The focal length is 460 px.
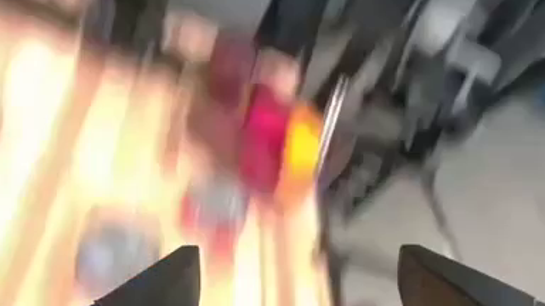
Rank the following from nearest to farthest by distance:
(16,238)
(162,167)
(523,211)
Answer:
(16,238) → (162,167) → (523,211)

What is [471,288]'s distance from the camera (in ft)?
0.261

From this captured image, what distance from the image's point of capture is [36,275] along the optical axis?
0.439 m

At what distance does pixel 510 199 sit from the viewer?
311.4 cm

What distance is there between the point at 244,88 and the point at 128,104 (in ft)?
0.572

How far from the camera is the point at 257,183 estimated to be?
26.62 inches

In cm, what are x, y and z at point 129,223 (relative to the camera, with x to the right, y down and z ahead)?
(-16.8, 8.3, 53.3)

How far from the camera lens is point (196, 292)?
9.8 centimetres

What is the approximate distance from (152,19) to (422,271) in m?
0.732

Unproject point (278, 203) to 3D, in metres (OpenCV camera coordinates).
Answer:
(0.009, 0.077, 0.695)

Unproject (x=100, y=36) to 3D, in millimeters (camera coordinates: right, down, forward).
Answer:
(-277, -187, 742)

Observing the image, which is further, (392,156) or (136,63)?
(392,156)

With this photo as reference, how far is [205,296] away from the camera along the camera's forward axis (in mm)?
517

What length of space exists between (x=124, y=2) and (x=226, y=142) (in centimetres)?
26.9

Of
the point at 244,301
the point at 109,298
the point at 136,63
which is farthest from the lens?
the point at 136,63

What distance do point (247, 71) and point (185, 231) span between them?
25.2 cm

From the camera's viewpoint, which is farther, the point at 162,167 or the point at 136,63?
the point at 136,63

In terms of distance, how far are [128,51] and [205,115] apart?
212 mm

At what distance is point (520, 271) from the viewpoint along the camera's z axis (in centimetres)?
253.5

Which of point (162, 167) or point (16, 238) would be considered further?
point (162, 167)

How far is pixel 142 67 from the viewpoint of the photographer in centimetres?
76.4

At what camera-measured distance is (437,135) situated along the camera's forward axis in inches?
35.24

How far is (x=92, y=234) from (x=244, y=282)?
7.44 inches
